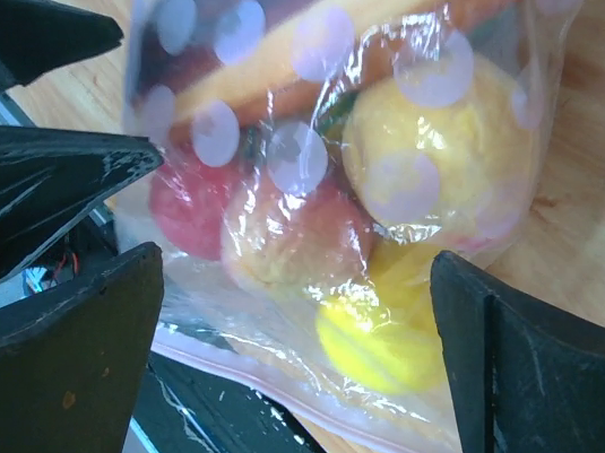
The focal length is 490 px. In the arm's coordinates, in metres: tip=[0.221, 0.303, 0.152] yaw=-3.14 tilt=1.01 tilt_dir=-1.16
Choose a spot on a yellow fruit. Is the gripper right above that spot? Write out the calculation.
Yellow fruit: at (378, 336)
Going straight down, the gripper lands at: (361, 246)
Error right in the picture ≈ 0.000 m
Error up in the picture ≈ -0.038 m
Picture right, in the arm's axes = (cos(yaw), sin(yaw)) = (cos(-3.14), sin(-3.14)) = (-1.000, -0.002)
Picture up, in the arm's axes = (-sin(yaw), cos(yaw)) = (0.002, -1.000)
Move = error right × picture right + error up × picture up = 0.000 × (-1.000, -0.002) + (-0.038) × (0.002, -1.000) = (0.000, 0.038) m
New position = tip + move = (0.221, 0.303) + (0.000, 0.038) = (0.221, 0.341) m
Distance to move = √(0.000² + 0.038²) = 0.038 m
Lined up (within 0.02 m)? 0.038 ≥ 0.02, so no
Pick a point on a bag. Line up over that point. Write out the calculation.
Bag: at (345, 64)
Going straight down, the gripper lands at: (361, 246)
Error right in the picture ≈ 0.005 m (measured in the arm's xy plane; from this camera angle, the point appears left of the landing spot)
Error up in the picture ≈ 0.064 m
Picture right, in the arm's axes = (cos(yaw), sin(yaw)) = (cos(-3.14), sin(-3.14)) = (-1.000, -0.002)
Picture up, in the arm's axes = (-sin(yaw), cos(yaw)) = (0.002, -1.000)
Move = error right × picture right + error up × picture up = 0.005 × (-1.000, -0.002) + 0.064 × (0.002, -1.000) = (-0.005, -0.064) m
New position = tip + move = (0.221, 0.303) + (-0.005, -0.064) = (0.216, 0.239) m
Distance to move = √((-0.005)² + (-0.064)²) = 0.064 m
Lined up before the move (within 0.02 m)? 0.064 ≥ 0.02, so no
